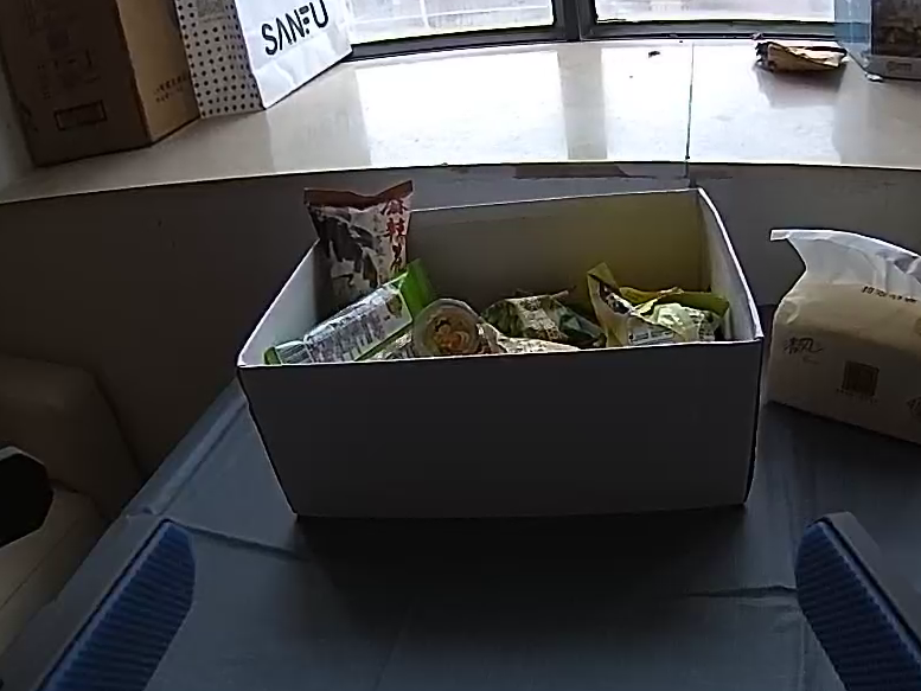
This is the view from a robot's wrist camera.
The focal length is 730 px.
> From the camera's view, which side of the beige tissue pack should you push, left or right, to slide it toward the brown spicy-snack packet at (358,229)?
right
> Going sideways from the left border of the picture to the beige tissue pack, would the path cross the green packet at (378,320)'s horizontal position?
yes
